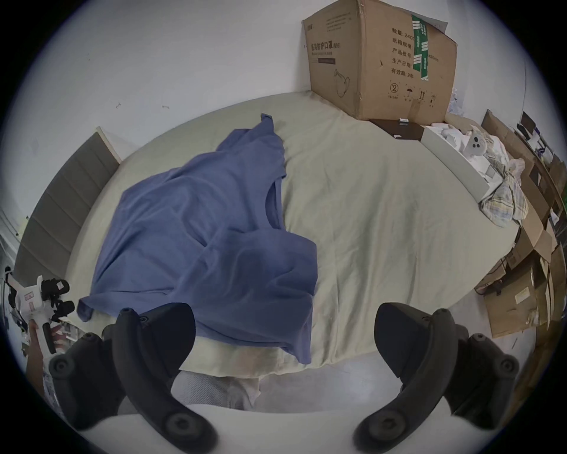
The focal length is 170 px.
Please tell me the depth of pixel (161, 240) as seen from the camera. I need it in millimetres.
about 282 millimetres
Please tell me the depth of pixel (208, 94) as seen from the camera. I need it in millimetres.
about 750 millimetres
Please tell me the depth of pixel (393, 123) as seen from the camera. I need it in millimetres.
about 467 millimetres
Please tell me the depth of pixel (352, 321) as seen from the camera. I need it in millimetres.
about 178 millimetres
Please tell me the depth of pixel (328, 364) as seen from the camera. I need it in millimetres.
about 155 millimetres
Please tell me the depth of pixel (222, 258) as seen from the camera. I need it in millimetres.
about 241 millimetres
